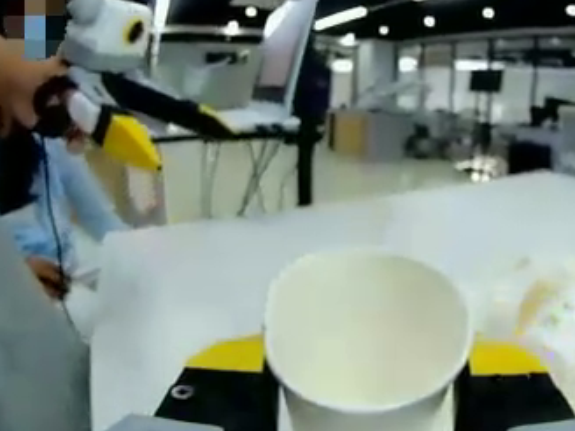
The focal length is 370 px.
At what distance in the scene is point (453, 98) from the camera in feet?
16.971

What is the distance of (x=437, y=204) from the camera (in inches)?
26.17

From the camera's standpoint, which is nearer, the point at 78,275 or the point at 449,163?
the point at 78,275

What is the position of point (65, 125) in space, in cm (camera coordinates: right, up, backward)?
(-21.6, 7.6, -30.2)

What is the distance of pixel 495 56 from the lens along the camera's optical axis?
4.697 meters

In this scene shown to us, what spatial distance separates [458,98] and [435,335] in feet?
19.543

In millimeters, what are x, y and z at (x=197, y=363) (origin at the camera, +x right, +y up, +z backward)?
(-25, -39, -92)

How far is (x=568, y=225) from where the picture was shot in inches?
20.23

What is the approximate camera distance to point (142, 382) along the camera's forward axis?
241 mm

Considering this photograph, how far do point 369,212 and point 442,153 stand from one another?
209.91 inches

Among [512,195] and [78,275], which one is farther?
[78,275]

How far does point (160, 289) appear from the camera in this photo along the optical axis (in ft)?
1.228

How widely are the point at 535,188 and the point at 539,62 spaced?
5219 mm

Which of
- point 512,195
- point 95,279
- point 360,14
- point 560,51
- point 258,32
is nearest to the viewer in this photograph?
point 512,195

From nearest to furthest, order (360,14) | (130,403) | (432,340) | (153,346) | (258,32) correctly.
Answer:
(432,340), (130,403), (153,346), (360,14), (258,32)

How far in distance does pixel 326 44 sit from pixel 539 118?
3443mm

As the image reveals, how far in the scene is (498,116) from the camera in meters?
4.916

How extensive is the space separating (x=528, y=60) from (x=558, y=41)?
59.8 centimetres

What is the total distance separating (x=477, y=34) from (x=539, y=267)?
5.887 m

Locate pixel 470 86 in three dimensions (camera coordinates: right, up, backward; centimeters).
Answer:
(241.2, 171.5, -431.5)

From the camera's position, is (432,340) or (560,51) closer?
(432,340)

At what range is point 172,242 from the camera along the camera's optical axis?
49.9cm

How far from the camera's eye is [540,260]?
277 millimetres
